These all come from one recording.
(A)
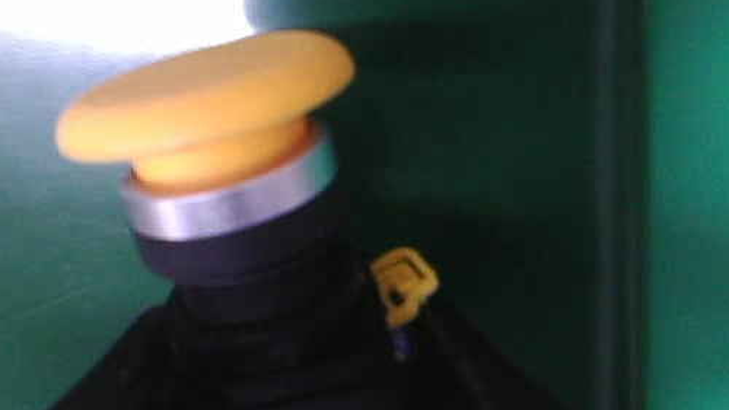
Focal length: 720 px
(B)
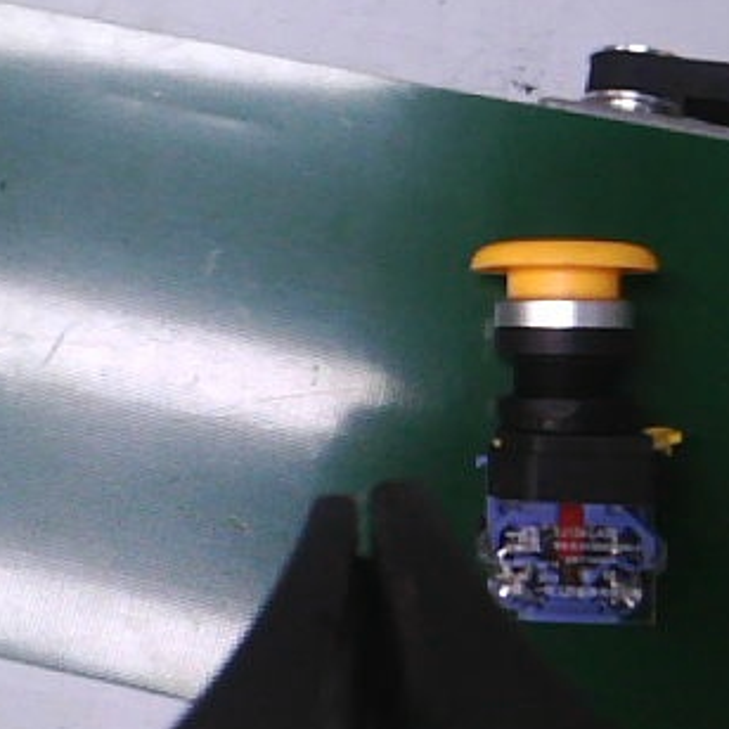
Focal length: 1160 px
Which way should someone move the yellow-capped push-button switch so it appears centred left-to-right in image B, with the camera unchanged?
left
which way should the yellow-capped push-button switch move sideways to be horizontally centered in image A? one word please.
right
